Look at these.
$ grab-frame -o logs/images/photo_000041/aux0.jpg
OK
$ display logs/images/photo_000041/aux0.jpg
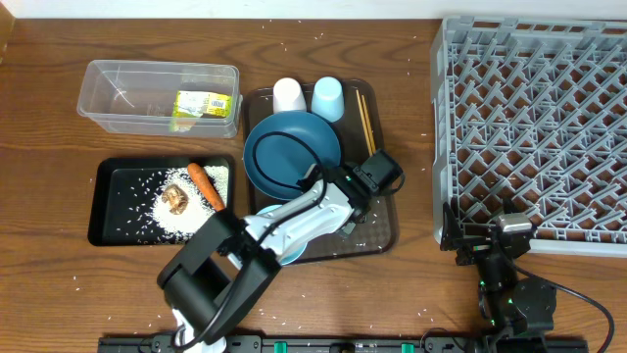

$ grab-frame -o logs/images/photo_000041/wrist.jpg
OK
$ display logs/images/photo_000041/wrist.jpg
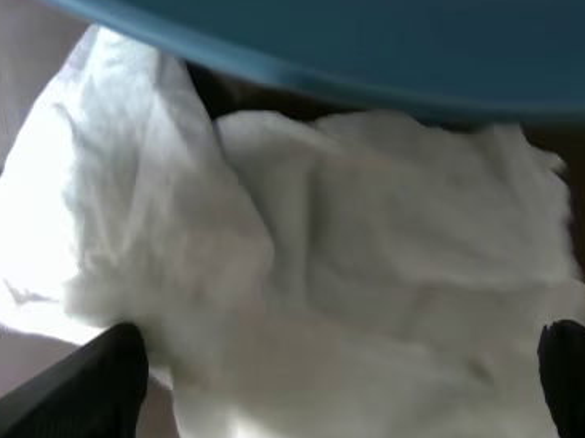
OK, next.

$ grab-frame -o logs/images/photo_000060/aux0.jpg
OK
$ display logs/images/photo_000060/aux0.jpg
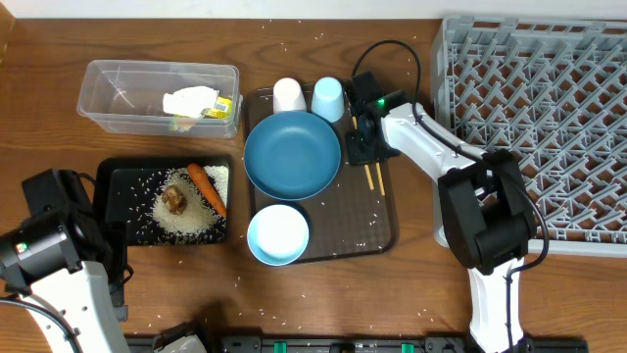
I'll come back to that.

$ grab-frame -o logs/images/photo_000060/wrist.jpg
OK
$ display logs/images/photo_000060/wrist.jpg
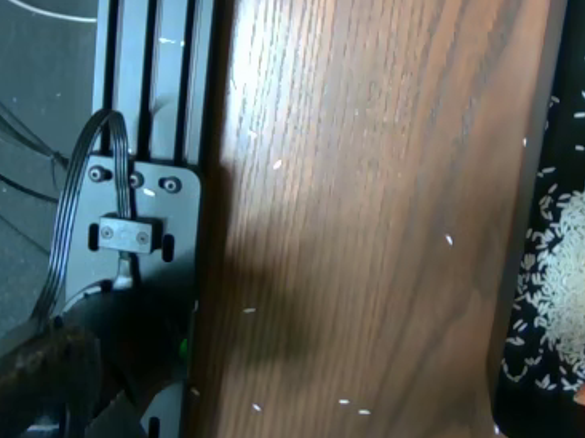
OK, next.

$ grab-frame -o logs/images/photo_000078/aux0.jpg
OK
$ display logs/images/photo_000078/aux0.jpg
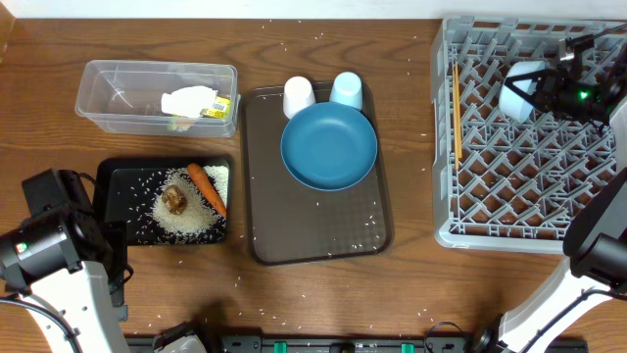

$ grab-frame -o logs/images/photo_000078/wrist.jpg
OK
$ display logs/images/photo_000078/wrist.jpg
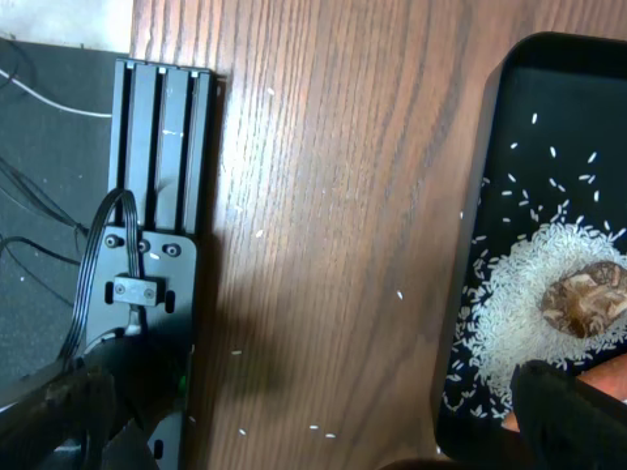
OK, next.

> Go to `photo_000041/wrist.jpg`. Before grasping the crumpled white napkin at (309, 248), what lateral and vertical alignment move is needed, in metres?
Slide 0.005m to the left and 0.018m up.
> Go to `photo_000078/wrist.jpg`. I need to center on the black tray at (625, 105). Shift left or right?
From what I can see, right.
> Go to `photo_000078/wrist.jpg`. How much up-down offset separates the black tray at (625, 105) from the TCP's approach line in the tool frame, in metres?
Approximately 0.029m up.
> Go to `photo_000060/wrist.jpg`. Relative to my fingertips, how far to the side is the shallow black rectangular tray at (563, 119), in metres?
Just about 0.120m to the right.
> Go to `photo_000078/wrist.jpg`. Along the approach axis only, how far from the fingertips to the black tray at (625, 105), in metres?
I'd say 0.212m.
